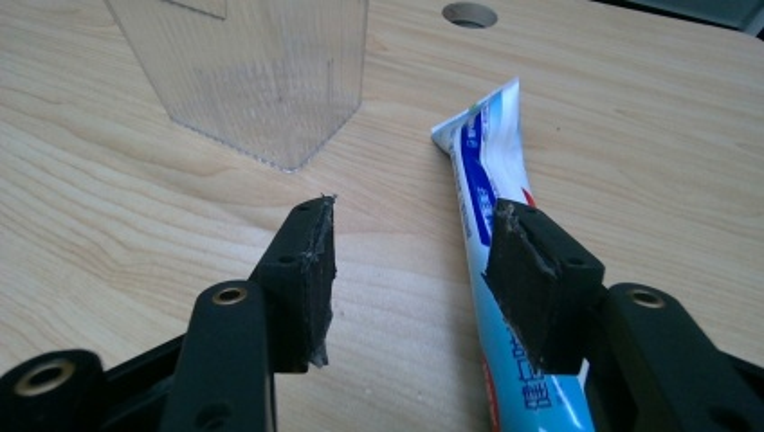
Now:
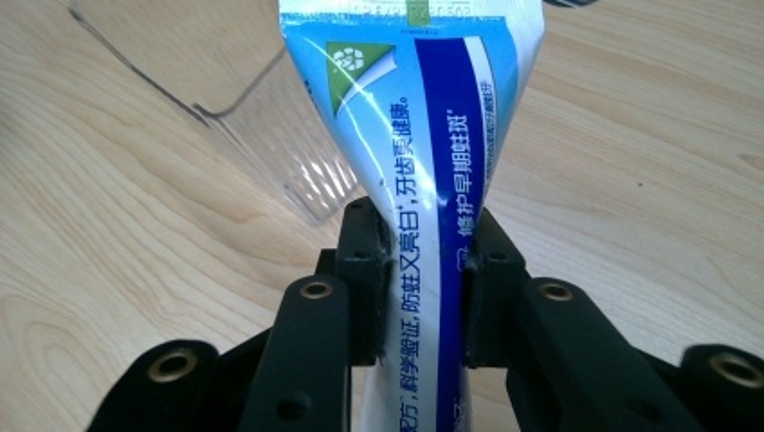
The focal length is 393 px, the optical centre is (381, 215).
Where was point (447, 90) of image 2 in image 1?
moved
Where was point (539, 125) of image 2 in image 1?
[474, 95]
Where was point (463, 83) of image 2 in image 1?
moved
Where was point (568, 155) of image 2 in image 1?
hidden
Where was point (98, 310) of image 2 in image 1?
[17, 276]
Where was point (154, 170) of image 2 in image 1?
[93, 139]
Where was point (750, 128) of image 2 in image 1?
[615, 95]
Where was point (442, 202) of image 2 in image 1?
moved
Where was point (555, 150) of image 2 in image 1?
hidden
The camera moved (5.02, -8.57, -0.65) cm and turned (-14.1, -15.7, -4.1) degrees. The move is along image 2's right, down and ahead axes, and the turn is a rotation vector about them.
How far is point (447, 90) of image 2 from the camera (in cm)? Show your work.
In image 1: it moved, so can't triangulate
Depth ≈ 7.4 cm
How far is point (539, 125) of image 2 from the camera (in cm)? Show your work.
In image 1: (474, 95)
Lens distortion: small
With the camera's turn undone = (474, 95) rotated by (14.1, 15.7, 4.1) degrees = (635, -33)
Shift in y = -33 - 125 = -158 px
Pixels from centre = -33 - 215 = -248 px
Depth = (focal length * move down - pixels from centre * move ahead) / shift = (393 * (-8.57) - (-248) * (-0.65)) / (-158) = (-3368.01 - 161.2) / (-158) = -3529.21 / (-158) = 22.3 cm
